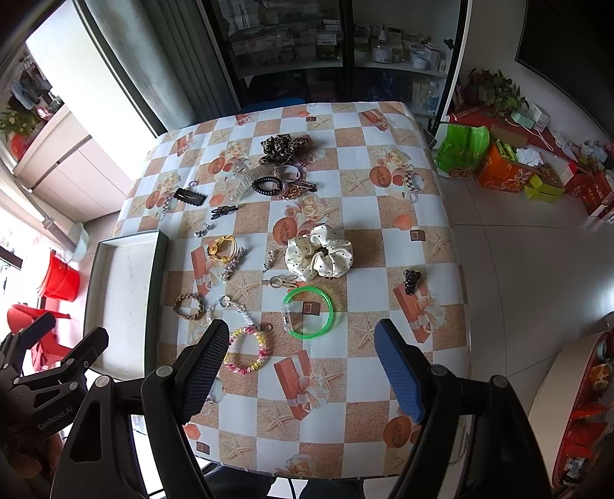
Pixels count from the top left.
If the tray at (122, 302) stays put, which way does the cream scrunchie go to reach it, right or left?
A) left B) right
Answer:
A)
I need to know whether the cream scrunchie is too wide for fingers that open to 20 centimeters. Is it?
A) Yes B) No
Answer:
B)
